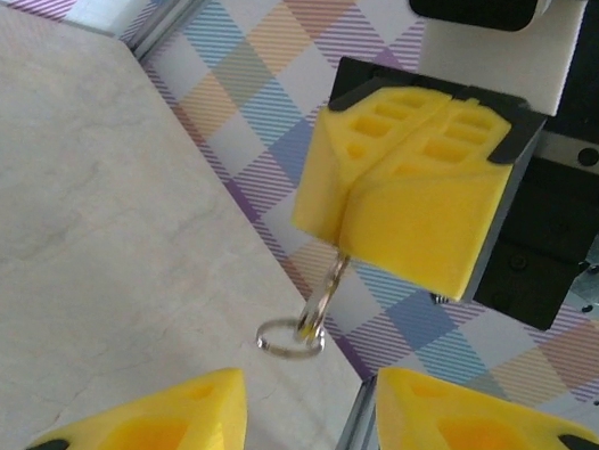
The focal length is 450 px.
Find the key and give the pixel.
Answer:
(331, 291)

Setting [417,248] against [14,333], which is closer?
[417,248]

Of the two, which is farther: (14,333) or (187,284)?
(187,284)

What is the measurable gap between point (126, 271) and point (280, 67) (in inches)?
18.12

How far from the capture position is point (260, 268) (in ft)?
2.26

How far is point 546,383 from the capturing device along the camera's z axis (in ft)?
2.34

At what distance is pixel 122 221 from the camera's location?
0.51 m

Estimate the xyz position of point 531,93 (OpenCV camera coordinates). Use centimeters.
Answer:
(7.8, -4.4, 14.8)

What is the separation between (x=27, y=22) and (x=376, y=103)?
646 mm

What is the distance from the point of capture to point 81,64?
0.63m

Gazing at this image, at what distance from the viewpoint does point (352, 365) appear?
79.5 centimetres

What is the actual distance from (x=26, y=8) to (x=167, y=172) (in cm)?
28.7

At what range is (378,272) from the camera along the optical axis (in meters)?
0.77

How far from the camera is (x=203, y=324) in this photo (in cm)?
51.4

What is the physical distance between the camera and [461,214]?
9.4cm

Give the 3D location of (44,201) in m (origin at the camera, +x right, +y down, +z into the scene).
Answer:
(-0.250, -0.023, 0.440)

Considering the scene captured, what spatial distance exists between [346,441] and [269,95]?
56.2cm

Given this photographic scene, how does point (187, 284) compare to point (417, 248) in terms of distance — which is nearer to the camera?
point (417, 248)
